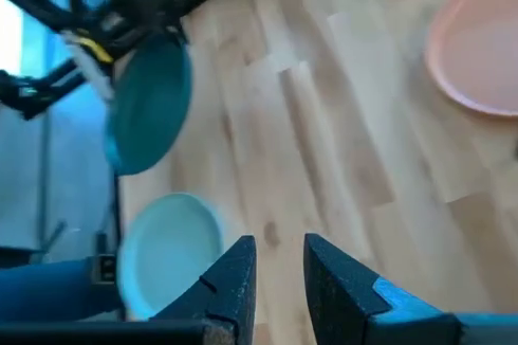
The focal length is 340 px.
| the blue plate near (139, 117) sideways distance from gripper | left by 16.9 cm |
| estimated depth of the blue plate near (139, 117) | 49.4 cm |
